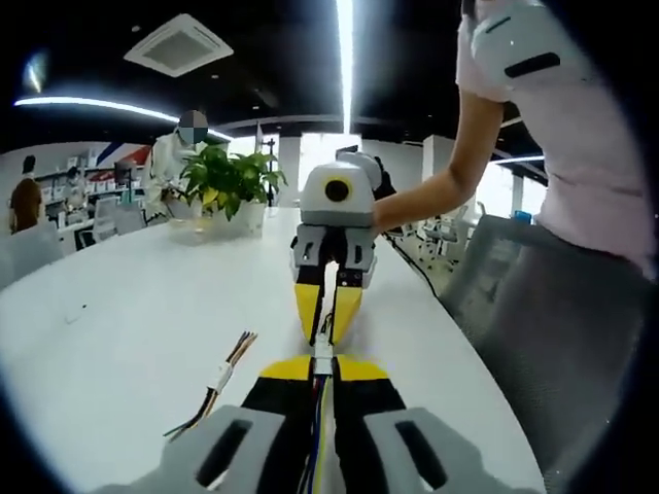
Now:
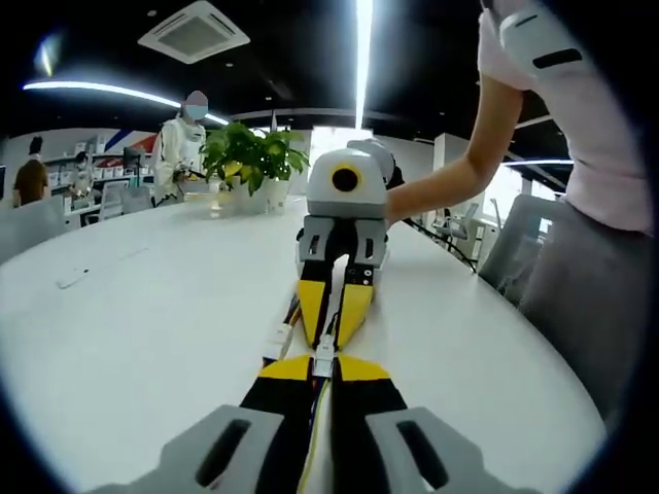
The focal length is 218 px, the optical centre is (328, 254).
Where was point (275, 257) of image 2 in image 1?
[241, 290]
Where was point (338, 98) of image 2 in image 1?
[325, 104]
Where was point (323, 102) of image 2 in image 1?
[310, 109]
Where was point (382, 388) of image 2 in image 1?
on the gripper
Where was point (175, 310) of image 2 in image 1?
[158, 343]
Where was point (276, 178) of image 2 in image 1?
[256, 199]
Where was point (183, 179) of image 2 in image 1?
[171, 199]
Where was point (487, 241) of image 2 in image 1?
hidden
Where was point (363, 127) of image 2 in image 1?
[352, 132]
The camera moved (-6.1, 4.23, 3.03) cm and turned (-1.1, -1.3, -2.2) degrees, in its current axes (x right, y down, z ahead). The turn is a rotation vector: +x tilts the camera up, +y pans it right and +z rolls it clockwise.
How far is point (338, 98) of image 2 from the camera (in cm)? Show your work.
In image 1: (325, 104)
Lens distortion: too large to triangulate
Estimated depth: about 349.8 cm
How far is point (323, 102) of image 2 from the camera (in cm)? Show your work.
In image 1: (310, 109)
Lens distortion: too large to triangulate
Estimated depth: about 372.8 cm
